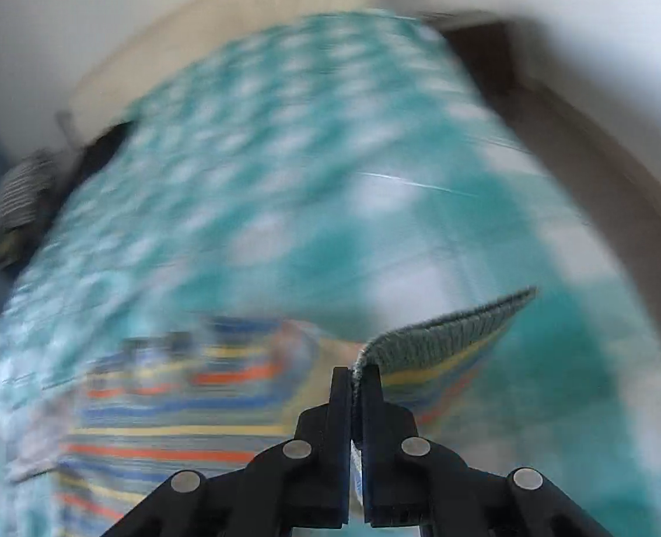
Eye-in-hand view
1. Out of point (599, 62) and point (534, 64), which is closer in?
Point (599, 62).
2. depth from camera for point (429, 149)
458 mm.
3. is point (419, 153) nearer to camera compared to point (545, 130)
Yes.
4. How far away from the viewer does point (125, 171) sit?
1227 mm.
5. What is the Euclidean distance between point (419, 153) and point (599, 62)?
997 mm.
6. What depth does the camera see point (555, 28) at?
962 mm.
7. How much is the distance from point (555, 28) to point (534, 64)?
310 mm.
